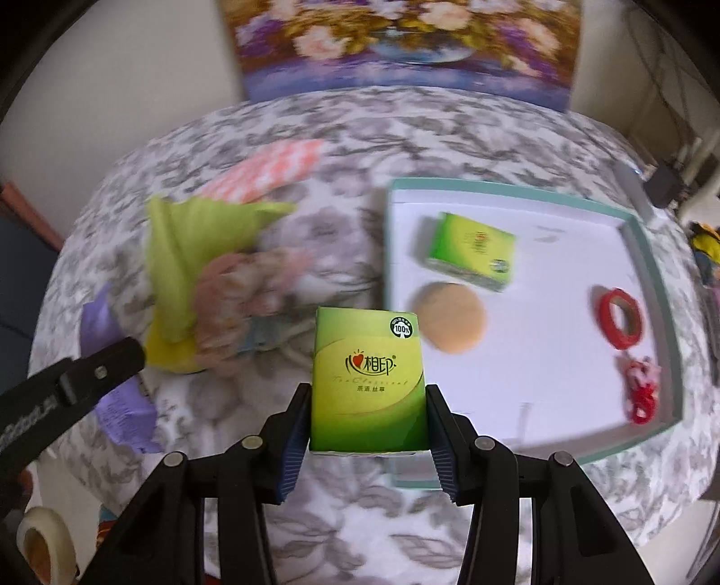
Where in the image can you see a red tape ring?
(620, 319)

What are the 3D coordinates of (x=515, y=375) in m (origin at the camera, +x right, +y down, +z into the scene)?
(0.108, 0.042, 0.174)

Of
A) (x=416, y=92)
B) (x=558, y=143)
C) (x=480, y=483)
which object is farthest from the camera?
(x=416, y=92)

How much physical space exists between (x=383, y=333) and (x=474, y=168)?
0.240m

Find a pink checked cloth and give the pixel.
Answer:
(269,171)

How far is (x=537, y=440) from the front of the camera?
0.512ft

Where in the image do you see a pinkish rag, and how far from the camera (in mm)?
(243, 288), 150 mm

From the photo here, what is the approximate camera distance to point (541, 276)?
198mm

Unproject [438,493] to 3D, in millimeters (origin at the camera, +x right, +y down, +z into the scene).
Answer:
(50, 118, 154)

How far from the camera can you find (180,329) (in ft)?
0.524

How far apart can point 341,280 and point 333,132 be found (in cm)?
20.1

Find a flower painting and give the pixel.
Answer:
[405,40]

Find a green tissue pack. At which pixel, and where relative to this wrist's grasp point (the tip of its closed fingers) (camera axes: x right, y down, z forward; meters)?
(367, 378), offset (0.000, -0.014, -0.027)

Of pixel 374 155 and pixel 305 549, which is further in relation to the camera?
pixel 374 155

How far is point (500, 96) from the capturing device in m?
0.313

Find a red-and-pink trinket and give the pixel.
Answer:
[641,386]

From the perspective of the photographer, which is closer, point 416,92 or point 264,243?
point 264,243

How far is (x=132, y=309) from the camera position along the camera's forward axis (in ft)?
0.760

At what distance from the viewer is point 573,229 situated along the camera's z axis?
21.0 cm

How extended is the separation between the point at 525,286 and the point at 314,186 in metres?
0.220

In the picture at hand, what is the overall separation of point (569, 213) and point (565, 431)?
0.679ft

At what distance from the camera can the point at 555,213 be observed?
0.702 ft

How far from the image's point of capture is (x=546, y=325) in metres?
0.183
